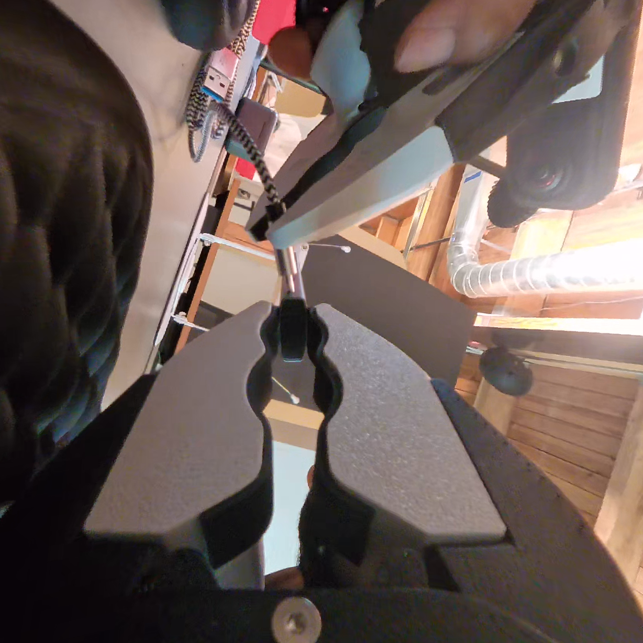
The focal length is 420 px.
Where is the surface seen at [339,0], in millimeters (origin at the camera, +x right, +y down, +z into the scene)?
(5, -97, 132)

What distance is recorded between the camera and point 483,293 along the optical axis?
334.0 centimetres

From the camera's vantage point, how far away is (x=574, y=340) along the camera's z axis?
2.18 metres

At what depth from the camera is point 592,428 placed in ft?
9.71

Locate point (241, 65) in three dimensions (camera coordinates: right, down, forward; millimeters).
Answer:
(-91, -284, 474)

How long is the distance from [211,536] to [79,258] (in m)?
0.05

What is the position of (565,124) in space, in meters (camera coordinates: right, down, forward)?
(0.103, -0.084, 0.190)

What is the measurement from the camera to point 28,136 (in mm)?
41

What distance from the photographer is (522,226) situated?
3.71 meters

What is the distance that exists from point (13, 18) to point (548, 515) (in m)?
0.09

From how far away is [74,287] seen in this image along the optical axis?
0.06 meters

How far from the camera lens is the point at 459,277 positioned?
356.3cm

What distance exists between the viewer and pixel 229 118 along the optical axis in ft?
0.60

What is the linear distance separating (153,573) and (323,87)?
5.66 inches

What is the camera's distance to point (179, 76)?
0.18 m
